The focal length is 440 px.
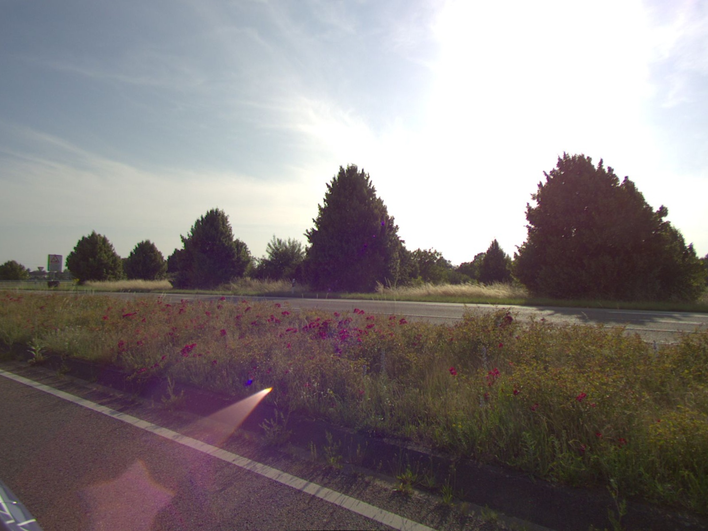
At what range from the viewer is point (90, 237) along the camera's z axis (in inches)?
2450

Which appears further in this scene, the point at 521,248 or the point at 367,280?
the point at 367,280

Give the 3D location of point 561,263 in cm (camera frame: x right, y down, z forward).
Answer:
(1086, -12, 2348)

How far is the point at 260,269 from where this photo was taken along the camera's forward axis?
6076cm

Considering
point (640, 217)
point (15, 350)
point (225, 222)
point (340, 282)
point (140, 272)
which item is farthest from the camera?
point (140, 272)

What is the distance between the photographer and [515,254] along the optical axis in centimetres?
2560

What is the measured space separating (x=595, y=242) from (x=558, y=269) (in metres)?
2.20

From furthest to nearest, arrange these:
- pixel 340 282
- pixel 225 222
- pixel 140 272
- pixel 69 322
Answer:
pixel 140 272 > pixel 225 222 > pixel 340 282 > pixel 69 322

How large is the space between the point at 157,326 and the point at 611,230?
71.5 feet

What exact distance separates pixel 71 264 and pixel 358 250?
1911 inches

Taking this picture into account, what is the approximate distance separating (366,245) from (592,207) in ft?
45.5

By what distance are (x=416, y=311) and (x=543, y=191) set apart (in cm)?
1475

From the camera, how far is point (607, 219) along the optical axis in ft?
72.8

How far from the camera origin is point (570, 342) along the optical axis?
5.51 meters

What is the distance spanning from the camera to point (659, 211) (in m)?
23.1

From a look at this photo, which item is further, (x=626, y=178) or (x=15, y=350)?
(x=626, y=178)

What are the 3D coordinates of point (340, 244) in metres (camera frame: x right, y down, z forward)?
(-0.96, -1.44, 31.69)

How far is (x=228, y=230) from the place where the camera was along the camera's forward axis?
43322 millimetres

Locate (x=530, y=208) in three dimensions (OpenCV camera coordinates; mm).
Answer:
(10142, -3179, 25706)

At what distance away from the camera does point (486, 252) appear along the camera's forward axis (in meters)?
46.7

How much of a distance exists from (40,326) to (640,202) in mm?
27122

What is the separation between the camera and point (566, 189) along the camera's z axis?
2428 centimetres

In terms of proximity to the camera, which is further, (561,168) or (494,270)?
(494,270)
